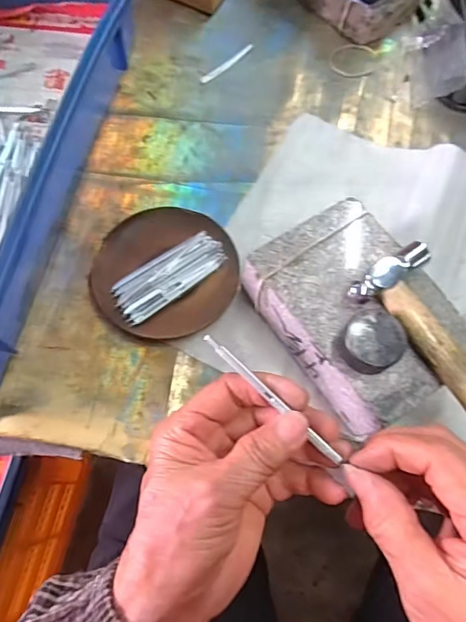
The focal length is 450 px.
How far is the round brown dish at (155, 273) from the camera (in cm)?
37.3
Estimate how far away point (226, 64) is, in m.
0.46
